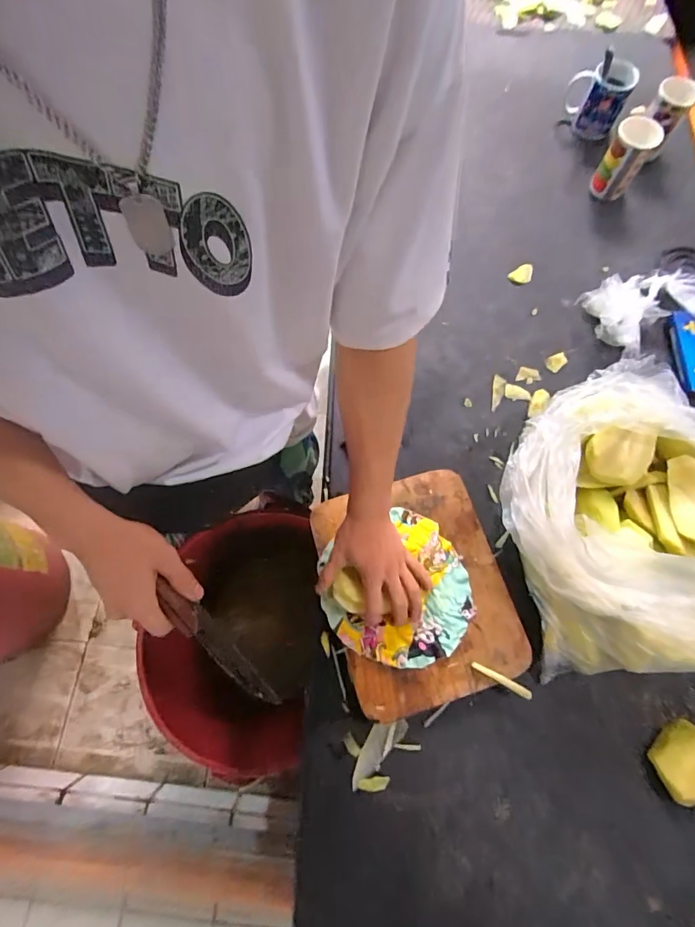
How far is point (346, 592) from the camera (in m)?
0.540
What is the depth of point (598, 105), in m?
0.831
